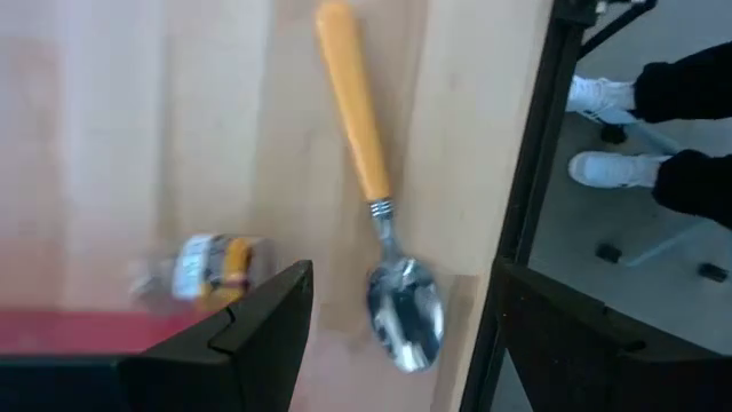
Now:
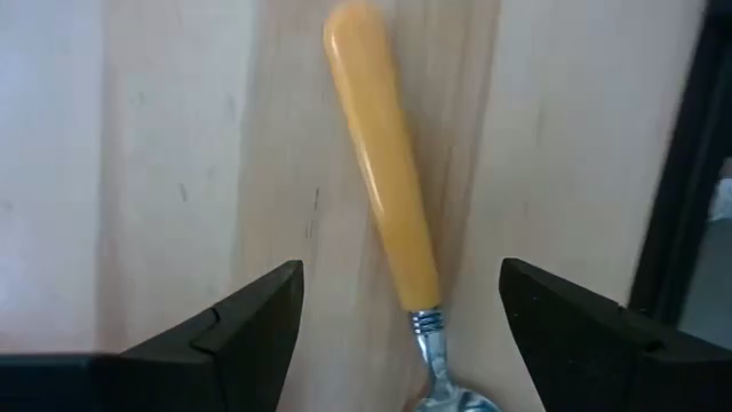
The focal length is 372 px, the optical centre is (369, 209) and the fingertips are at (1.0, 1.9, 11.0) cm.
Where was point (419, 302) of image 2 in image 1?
[377, 194]
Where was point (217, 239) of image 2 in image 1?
[241, 157]
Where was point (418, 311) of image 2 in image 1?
[375, 201]
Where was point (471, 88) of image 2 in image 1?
[409, 59]
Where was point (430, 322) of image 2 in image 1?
[383, 209]
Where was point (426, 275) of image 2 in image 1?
[381, 176]
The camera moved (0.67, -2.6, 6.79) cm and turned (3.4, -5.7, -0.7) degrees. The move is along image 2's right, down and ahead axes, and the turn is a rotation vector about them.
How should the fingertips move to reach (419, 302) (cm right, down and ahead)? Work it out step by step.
In image 1: (377, 194)
Lens distortion: small
Corrected for the turn = (377, 194) rotated by (-3.4, 5.7, 0.7) degrees = (414, 216)
Parallax in y = 216 - 302 = -86 px
Pixels from centre = 216 - 209 = 7 px
Depth = (focal length × move down - pixels from centre × move ahead) / parallax = (372 × (-2.6) - 7 × 6.79) / (-86) = (-967.2 - 47.53) / (-86) = -1014.73 / (-86) = 11.8 cm
Right of the camera = (x - centre x) × depth / focal length = (419 - 369) × 11.8 / 372 = 1.6 cm
Down from the camera = (y - centre y) × depth / focal length = (302 - 209) × 11.8 / 372 = 3.0 cm
Offset = (right, down, depth) - fingertips = (1.6, 3.0, 11.8) - (1.0, 1.9, 11.0) = (0.6, 1.1, 0.8) cm
Is that point where the fingertips would close? maybe
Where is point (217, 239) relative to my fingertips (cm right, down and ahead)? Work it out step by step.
In image 1: (241, 157)
Lens distortion: small
Corrected for the turn = (241, 157) rotated by (-3.4, 5.7, 0.7) degrees = (282, 179)
Parallax in x = 282 - 217 = 65 px
Pixels from centre = 282 - 369 = -87 px
Depth = (focal length × move right - pixels from centre × move ahead) / parallax = (372 × 0.67 - (-87) × 6.79) / 65 = (249.24 - (-590.73)) / 65 = 839.97 / 65 = 12.9 cm
Right of the camera = (x - centre x) × depth / focal length = (217 - 369) × 12.9 / 372 = -5.3 cm
Down from the camera = (y - centre y) × depth / focal length = (239 - 209) × 12.9 / 372 = 1.0 cm
Offset = (right, down, depth) - fingertips = (-5.3, 1.0, 12.9) - (1.0, 1.9, 11.0) = (-6.3, -0.9, 1.9) cm
Is that point where the fingertips would close? no
